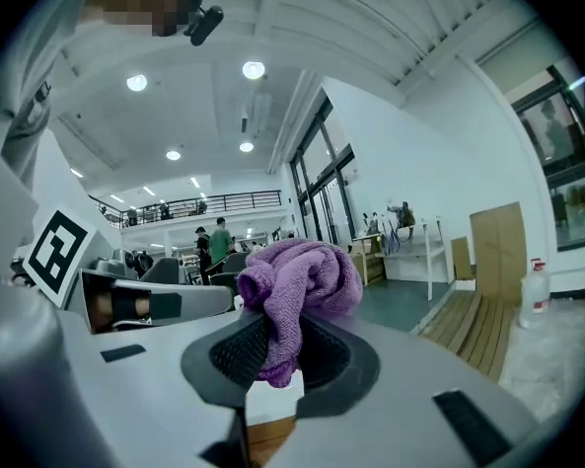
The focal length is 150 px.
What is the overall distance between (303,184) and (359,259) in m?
4.287

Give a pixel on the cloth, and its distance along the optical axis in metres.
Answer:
[294, 284], 0.085 metres

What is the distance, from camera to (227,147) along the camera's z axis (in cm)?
513.5

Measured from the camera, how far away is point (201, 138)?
4258mm

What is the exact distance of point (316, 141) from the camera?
4469mm

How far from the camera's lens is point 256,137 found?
5.179 meters

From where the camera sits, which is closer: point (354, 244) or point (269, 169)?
point (354, 244)

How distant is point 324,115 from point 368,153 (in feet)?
8.664

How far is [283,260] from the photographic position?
4.18 inches

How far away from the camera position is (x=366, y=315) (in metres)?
1.295

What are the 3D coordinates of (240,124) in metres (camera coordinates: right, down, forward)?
(-1.715, -3.663, 4.151)

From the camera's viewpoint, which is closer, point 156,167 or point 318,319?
point 318,319

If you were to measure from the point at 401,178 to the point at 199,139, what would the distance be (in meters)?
6.041

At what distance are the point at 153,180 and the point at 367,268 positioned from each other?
8.259m

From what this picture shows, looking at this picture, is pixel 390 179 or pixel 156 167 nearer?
pixel 390 179

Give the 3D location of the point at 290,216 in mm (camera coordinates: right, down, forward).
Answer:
(-84, -749, 6375)

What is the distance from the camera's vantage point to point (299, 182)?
5.983 m

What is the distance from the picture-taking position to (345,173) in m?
3.571
